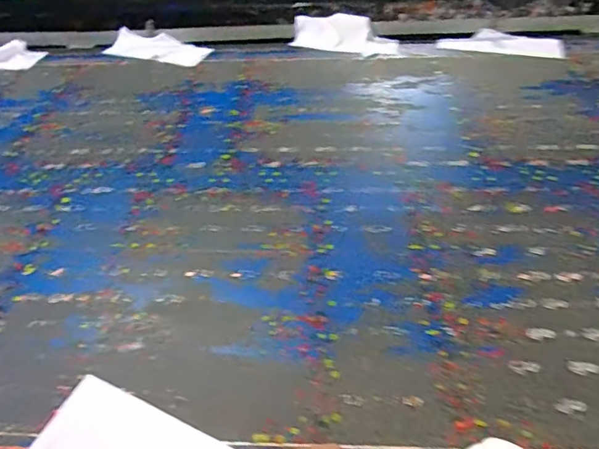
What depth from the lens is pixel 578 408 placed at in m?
0.581

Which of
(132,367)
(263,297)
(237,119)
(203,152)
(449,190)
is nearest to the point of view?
(132,367)

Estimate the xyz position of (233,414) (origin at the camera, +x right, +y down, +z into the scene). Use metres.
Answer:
(-0.088, 0.253, 0.597)

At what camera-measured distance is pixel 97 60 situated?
4.498 ft

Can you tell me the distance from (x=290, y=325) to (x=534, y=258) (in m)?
0.411

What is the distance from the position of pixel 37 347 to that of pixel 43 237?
0.796ft

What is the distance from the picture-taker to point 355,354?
632mm

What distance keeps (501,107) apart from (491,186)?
0.292 m

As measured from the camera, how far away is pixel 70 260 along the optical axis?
2.441 feet

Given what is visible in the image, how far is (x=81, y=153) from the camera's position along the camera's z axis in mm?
955

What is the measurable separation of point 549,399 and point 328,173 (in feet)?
1.711

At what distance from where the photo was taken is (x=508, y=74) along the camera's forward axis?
1.170 metres

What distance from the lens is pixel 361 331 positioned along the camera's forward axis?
2.151 feet

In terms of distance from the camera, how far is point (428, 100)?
1.111 meters

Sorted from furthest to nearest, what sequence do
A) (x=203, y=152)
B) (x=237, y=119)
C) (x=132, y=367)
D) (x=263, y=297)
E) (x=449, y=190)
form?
(x=237, y=119), (x=203, y=152), (x=449, y=190), (x=263, y=297), (x=132, y=367)

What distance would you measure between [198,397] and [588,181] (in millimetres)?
801

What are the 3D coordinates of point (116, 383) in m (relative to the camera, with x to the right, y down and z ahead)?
(-0.246, 0.215, 0.596)

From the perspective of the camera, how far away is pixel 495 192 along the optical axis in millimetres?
864

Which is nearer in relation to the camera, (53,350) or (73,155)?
(53,350)

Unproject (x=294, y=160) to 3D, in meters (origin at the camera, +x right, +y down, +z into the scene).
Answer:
(-0.011, -0.135, 0.943)

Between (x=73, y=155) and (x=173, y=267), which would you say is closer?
(x=173, y=267)

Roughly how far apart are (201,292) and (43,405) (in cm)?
25.4

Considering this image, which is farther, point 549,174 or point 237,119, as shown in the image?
point 237,119
